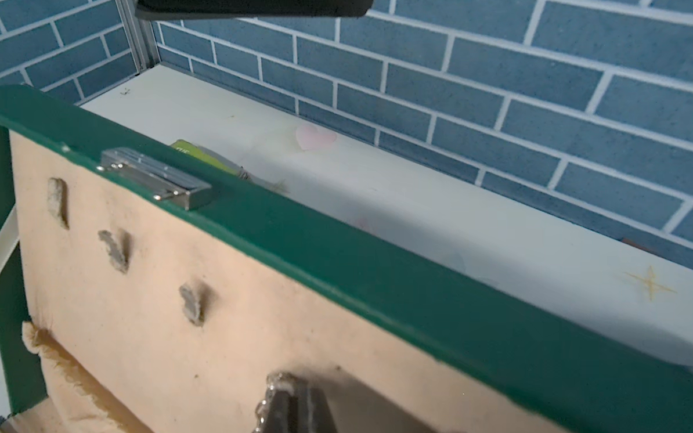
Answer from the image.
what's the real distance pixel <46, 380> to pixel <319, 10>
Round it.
approx. 22 cm
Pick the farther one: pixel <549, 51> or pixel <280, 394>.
pixel <549, 51>
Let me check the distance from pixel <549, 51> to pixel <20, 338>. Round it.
approx. 41 cm
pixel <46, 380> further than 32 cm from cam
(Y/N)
N
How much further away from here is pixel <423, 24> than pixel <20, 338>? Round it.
approx. 20 cm
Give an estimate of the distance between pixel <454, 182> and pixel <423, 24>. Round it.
approx. 15 cm
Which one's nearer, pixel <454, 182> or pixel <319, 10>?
pixel <319, 10>
